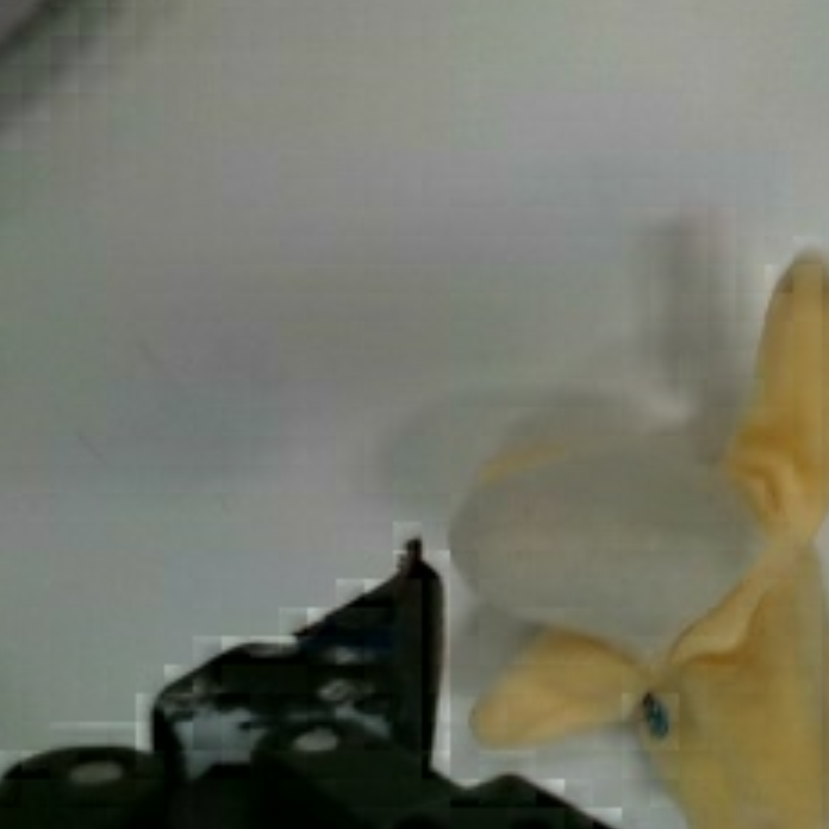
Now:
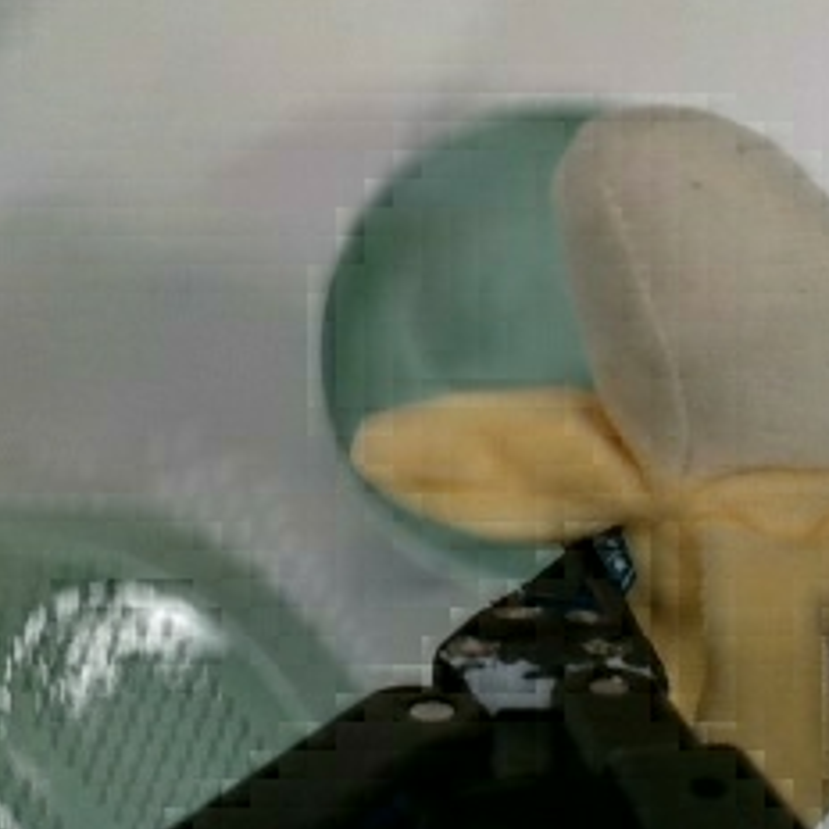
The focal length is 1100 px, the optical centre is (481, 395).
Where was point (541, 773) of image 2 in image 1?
on the gripper
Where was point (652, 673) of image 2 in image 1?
on the gripper
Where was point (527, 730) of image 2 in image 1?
on the gripper
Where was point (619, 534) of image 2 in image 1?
moved
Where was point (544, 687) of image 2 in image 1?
on the gripper
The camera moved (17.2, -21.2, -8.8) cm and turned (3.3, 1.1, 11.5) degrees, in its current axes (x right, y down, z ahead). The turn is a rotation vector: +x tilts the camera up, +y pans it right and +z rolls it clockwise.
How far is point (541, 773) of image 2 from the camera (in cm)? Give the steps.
Same point in image 1: it moves with the camera, so can't triangulate
Depth: about 10.6 cm
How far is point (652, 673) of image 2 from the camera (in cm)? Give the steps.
Same point in image 1: it moves with the camera, so can't triangulate
Depth: about 12.2 cm
